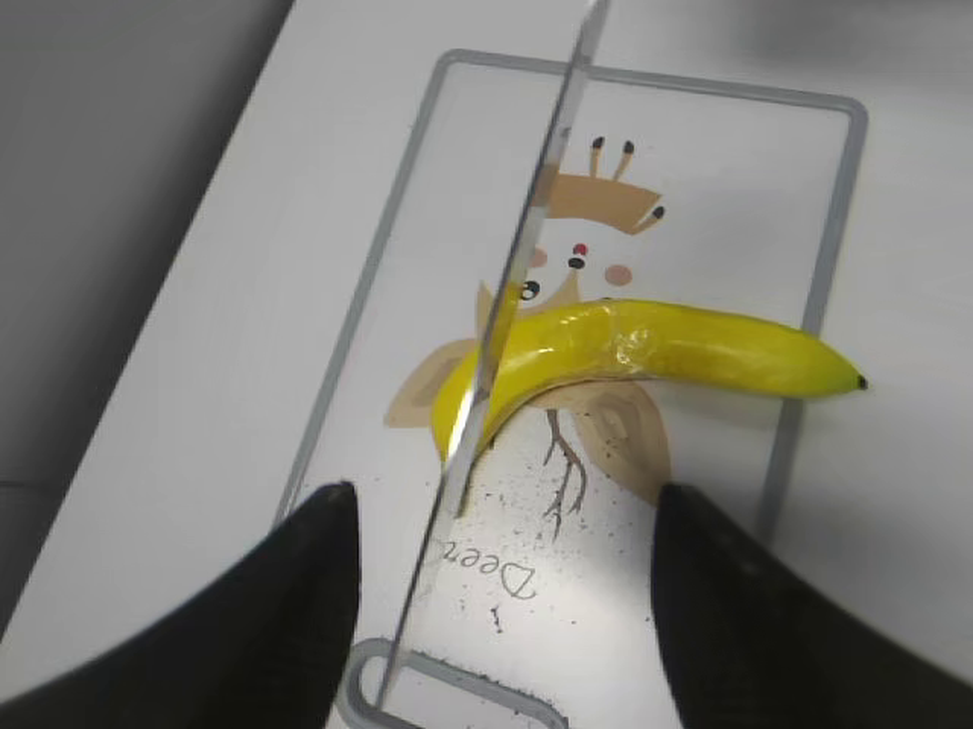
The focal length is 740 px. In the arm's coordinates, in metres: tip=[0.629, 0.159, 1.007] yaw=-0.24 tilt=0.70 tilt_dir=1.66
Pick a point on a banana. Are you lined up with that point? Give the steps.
Banana: at (596, 340)
Where the gripper would land if lowered vertically: (632, 563)
Error right in the picture ≈ -0.007 m
Error up in the picture ≈ 0.091 m
Picture right, in the arm's axes = (cos(yaw), sin(yaw)) = (cos(-0.24), sin(-0.24)) = (0.971, -0.238)
Picture up, in the arm's axes = (-sin(yaw), cos(yaw)) = (0.238, 0.971)
Move = error right × picture right + error up × picture up = -0.007 × (0.971, -0.238) + 0.091 × (0.238, 0.971) = (0.015, 0.090) m
New position = tip + move = (0.629, 0.159) + (0.015, 0.090) = (0.644, 0.249) m
Length of the move = √(0.015² + 0.090²) = 0.091 m
Lined up (within 0.02 m)? 0.091 ≥ 0.02, so no
